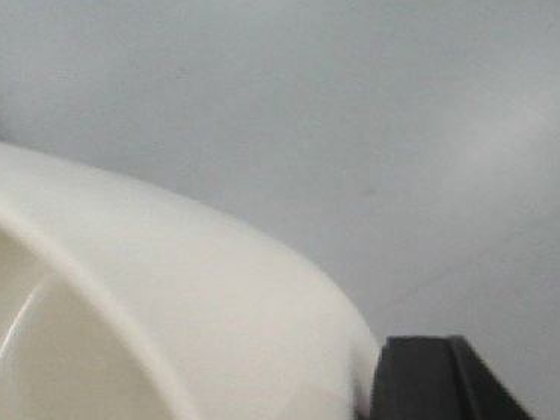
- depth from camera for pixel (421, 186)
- 1.36 m
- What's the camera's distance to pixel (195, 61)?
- 1.63 m
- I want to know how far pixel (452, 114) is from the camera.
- 1.44 m
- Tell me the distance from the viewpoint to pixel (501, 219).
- 1.30 m
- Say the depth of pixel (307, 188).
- 1.40 m
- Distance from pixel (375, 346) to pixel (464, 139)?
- 1.31 m
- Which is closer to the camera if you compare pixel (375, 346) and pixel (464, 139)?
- Pixel (375, 346)
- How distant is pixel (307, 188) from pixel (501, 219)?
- 0.36 m
